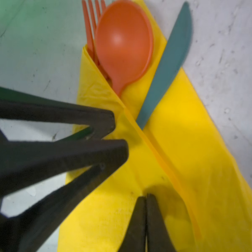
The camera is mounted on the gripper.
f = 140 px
| claw alignment to the paper napkin at column 186, row 152 | 2.5 cm right, 3.4 cm up |
| end effector to the paper napkin at column 186, row 152 axial | 0.6 cm |
